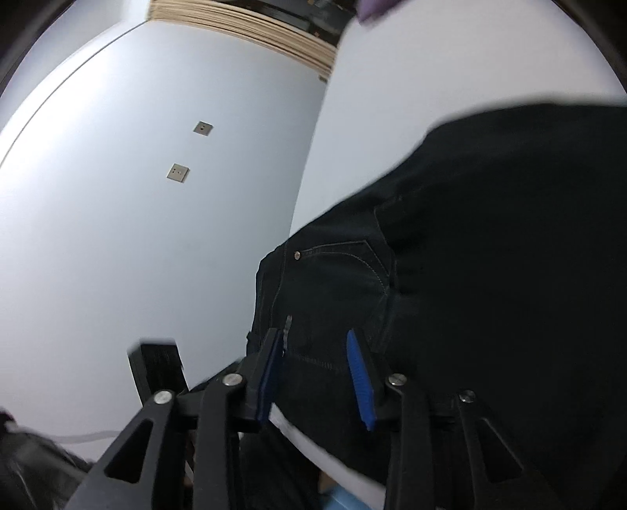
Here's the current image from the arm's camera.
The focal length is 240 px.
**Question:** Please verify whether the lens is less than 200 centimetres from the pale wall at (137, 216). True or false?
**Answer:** True

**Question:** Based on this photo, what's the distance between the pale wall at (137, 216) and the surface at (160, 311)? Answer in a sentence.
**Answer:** distance from the pale wall at (137, 216) to the surface at (160, 311) is roughly 55.0 centimetres

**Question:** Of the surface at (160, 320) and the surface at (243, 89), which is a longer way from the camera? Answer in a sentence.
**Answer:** For the surface at (160, 320) versus the surface at (243, 89), the deeper object is the surface at (243, 89).

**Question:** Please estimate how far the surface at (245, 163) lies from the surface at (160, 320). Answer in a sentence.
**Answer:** A straight line from the surface at (245, 163) to the surface at (160, 320) would be 105.2 centimetres long.

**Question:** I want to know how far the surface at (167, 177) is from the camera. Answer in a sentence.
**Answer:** The surface at (167, 177) has a depth from the camera of 114.4 centimetres.

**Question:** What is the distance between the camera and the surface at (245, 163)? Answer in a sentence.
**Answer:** Measured from the camera, the surface at (245, 163) is 135.6 centimetres away.

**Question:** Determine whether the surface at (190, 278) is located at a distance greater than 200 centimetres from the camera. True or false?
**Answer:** False

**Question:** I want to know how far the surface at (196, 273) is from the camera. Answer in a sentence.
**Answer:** Judging by eye, the surface at (196, 273) is 119.4 centimetres from the camera.

